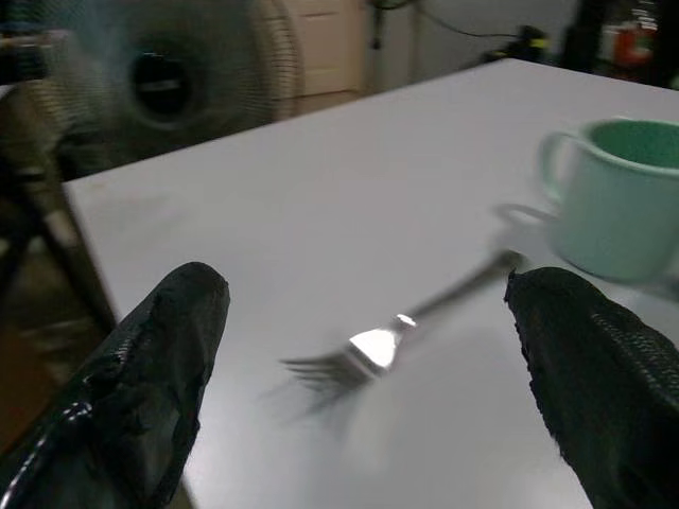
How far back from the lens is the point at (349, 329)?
Depth: 24 centimetres.
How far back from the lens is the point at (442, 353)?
Depth: 23 centimetres.
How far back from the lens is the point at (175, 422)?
Depth: 7 centimetres.
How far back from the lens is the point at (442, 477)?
Depth: 18 centimetres.
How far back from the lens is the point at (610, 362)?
Depth: 7 centimetres.
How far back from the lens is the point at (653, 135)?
Depth: 28 centimetres.
